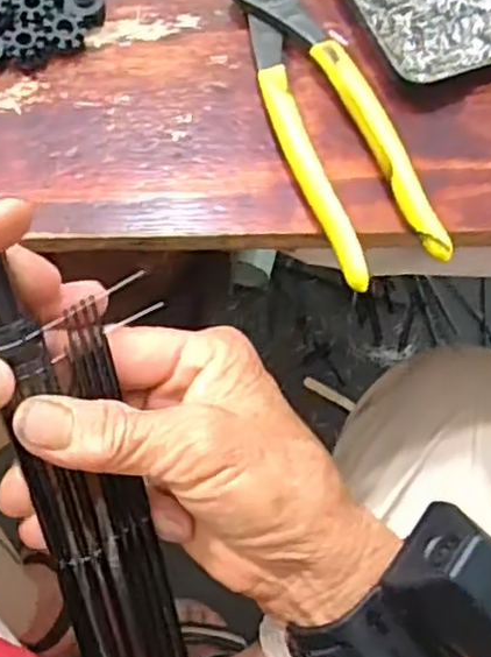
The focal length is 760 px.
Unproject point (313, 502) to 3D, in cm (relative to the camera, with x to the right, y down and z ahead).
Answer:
(2.2, 5.7, 24.6)

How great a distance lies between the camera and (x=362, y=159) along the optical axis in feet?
1.193

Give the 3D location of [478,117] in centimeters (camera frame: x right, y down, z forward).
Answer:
(10.9, -9.8, 37.9)

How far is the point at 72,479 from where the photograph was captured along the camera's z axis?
0.825 ft

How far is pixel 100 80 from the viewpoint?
1.213ft

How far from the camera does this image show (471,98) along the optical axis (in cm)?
38.2

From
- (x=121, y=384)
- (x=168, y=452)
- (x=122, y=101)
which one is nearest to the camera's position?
(x=168, y=452)

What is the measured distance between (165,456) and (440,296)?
94.2cm

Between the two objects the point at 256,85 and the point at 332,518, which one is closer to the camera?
the point at 332,518

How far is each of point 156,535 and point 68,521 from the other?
0.121ft

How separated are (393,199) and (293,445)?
0.149 metres

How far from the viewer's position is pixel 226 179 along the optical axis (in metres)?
0.359

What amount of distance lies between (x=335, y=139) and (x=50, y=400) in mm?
200

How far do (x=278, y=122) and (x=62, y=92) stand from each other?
4.06 inches

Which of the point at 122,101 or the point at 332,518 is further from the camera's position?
the point at 122,101

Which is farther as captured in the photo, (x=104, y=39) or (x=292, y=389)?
(x=292, y=389)

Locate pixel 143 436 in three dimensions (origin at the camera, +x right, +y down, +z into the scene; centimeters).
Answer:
(-3.2, 3.4, 23.6)

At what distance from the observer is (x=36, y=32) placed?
36.2cm

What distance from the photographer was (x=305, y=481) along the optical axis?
24.7cm

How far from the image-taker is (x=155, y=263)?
0.858 metres

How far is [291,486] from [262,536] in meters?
0.019

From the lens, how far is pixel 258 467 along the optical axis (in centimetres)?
24.1

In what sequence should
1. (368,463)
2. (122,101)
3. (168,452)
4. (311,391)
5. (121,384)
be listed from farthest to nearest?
(311,391), (368,463), (122,101), (121,384), (168,452)
